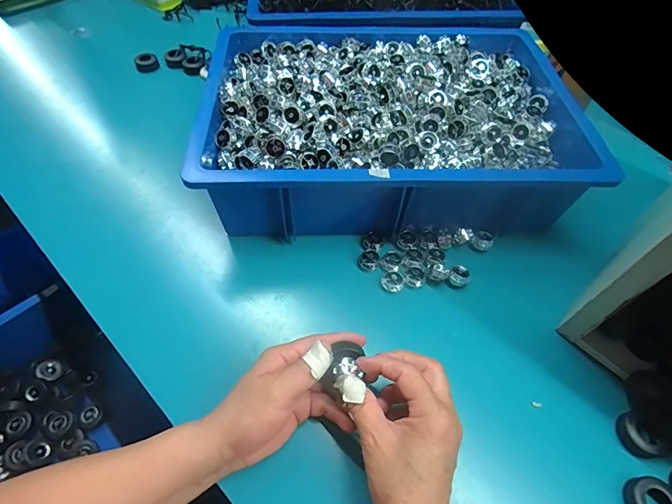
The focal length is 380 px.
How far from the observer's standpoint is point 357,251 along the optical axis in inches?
17.79

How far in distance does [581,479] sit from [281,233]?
374mm

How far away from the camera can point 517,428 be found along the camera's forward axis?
35.0 cm

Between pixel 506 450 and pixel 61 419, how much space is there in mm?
598

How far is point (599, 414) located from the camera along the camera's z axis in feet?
1.186

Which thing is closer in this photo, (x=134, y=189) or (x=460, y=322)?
(x=460, y=322)

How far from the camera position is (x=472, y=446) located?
340mm

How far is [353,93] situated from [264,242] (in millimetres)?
223

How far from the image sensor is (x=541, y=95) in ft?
1.674

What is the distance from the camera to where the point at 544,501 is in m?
0.319

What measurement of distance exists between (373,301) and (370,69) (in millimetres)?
291

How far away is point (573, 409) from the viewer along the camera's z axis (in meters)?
0.362

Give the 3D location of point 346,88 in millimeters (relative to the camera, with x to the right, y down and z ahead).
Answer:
(13, -207, 477)

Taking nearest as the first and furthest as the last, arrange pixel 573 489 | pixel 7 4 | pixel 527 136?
1. pixel 573 489
2. pixel 527 136
3. pixel 7 4

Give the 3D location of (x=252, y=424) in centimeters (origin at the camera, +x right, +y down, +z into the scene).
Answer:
(-6.1, 12.6, 27.5)

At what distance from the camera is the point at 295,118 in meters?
0.431

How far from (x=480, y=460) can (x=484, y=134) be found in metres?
0.355

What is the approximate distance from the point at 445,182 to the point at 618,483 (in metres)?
0.309

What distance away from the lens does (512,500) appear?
1.040 ft

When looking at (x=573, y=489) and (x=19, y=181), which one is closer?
(x=573, y=489)

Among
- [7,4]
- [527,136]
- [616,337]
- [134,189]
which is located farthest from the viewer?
[7,4]

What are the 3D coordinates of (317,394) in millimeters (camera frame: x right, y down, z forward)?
(-17, 128, 337)

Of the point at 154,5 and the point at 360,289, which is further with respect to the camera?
the point at 154,5
